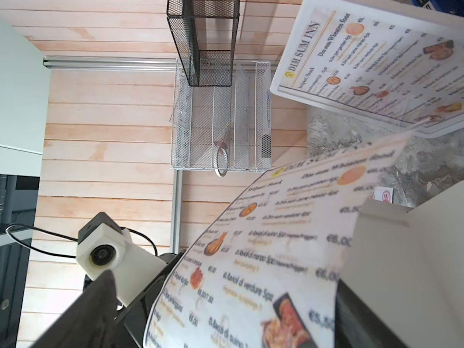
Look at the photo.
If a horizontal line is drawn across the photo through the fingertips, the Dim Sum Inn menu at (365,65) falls above it.
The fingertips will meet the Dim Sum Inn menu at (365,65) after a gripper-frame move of 14 cm right, 4 cm up and 20 cm forward.
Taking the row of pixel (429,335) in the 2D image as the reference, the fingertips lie above it.
